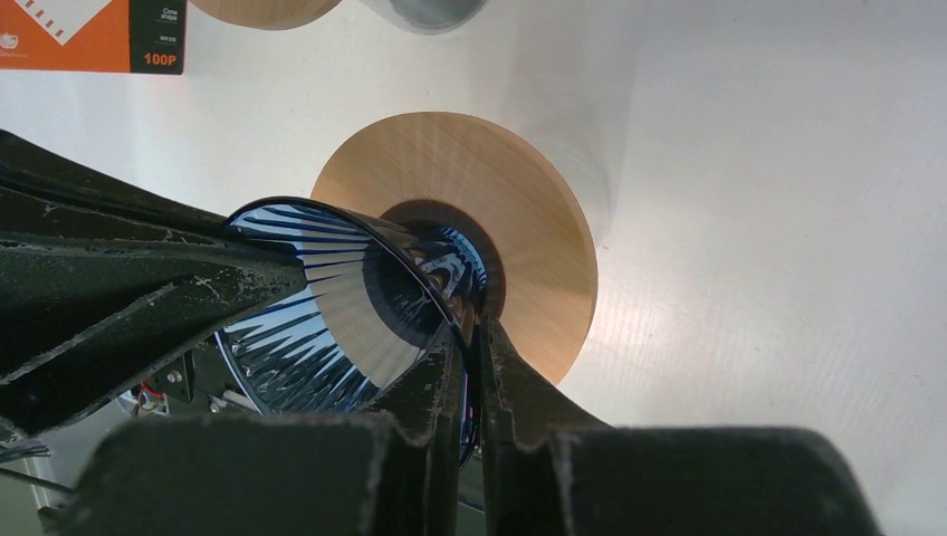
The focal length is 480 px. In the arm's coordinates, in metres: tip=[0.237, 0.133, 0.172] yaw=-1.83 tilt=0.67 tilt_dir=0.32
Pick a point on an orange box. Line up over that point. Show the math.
Orange box: at (106, 36)
Spot straight below the gripper: (495, 299)
Offset right in the picture ≈ -0.324 m
Offset up in the picture ≈ 0.105 m
Picture right, in the arm's axes = (cos(yaw), sin(yaw)) = (cos(-1.83), sin(-1.83)) = (-0.256, -0.967)
Picture up, in the arm's axes = (-sin(yaw), cos(yaw)) = (0.967, -0.256)
Move = offset right × picture right + offset up × picture up = -0.324 × (-0.256, -0.967) + 0.105 × (0.967, -0.256) = (0.184, 0.286) m
Target = tip + move = (0.237, 0.133) + (0.184, 0.286) = (0.421, 0.419) m
Length of the move = √(0.184² + 0.286²) = 0.340 m
Lined up to begin with (within 0.02 m)? 0.340 ≥ 0.02, so no
